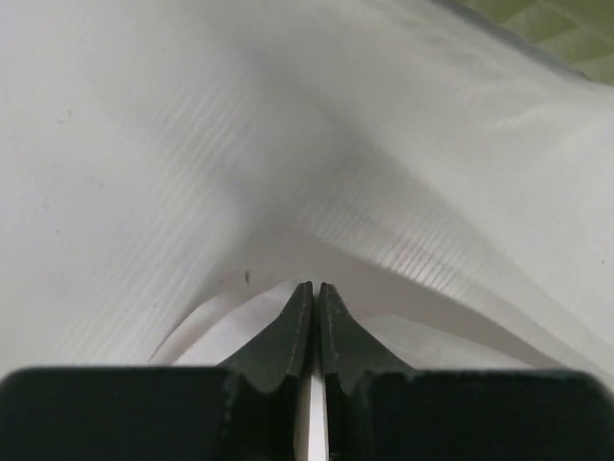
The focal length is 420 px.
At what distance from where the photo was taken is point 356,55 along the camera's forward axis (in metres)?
0.187

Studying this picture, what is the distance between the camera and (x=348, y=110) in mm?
191

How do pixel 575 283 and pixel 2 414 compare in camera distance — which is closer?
pixel 2 414

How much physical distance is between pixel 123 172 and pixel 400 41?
0.138 metres

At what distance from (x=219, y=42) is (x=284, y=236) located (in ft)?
0.297

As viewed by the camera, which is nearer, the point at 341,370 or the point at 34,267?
the point at 341,370

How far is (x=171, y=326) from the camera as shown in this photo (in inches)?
8.28

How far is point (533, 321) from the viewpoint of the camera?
0.659 feet

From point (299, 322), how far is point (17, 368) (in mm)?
194

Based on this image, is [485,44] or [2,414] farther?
[485,44]

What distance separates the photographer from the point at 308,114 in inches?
7.54

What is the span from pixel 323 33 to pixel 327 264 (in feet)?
0.337

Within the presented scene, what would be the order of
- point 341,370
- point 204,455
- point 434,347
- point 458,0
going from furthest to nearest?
1. point 434,347
2. point 458,0
3. point 341,370
4. point 204,455

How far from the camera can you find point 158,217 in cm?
20.2

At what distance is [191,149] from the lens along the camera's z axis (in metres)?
0.196

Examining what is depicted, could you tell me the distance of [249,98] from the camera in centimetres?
19.1

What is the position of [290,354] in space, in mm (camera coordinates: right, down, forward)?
(-3, 25, 85)

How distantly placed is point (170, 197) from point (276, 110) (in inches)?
2.51

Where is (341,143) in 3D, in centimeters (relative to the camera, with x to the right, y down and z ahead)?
(1.5, -3.9, 19.3)

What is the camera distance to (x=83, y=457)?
3.0cm

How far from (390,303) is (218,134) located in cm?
11.3

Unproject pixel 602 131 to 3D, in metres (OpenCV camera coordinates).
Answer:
(0.133, -0.045, 0.187)

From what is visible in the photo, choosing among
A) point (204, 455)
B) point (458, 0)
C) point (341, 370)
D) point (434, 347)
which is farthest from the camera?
point (434, 347)
